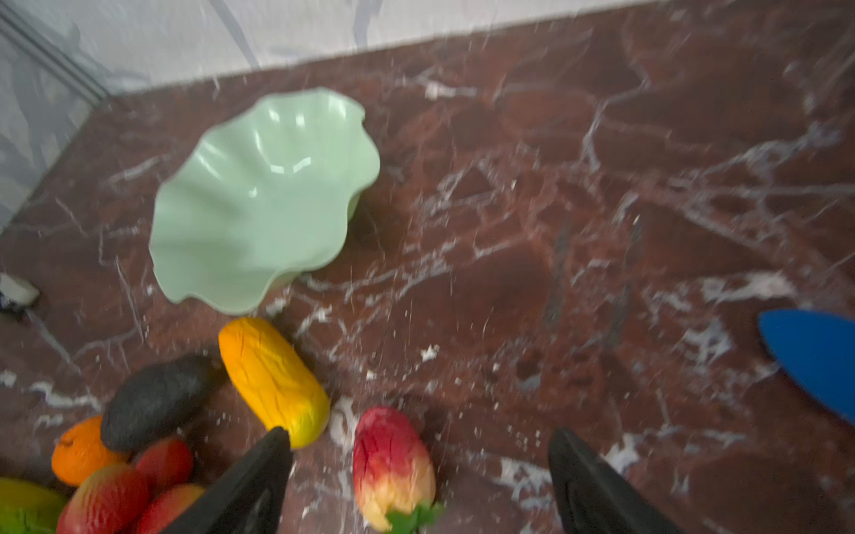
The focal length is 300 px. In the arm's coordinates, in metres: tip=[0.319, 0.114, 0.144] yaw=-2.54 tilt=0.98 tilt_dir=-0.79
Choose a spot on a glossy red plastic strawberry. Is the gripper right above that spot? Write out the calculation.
Glossy red plastic strawberry: pixel (393, 466)
Going straight down, the gripper lands at: (463, 440)
Error right in the image ≈ -0.037 m
Error up in the image ≈ -0.013 m
Image right, in the arm's axes = (cos(yaw), sin(yaw)) = (cos(-2.54), sin(-2.54)) = (-0.824, -0.566)
Image up, in the arm's axes = (-sin(yaw), cos(yaw)) = (0.566, -0.824)
Move = error right × image right + error up × image up = -0.037 × (-0.824, -0.566) + (-0.013) × (0.566, -0.824) = (0.023, 0.032) m
New position = tip + move = (0.319, 0.114) + (0.023, 0.032) = (0.342, 0.146) m
Length of the move = √(0.023² + 0.032²) = 0.039 m
Lined up (within 0.02 m)? 0.039 ≥ 0.02, so no
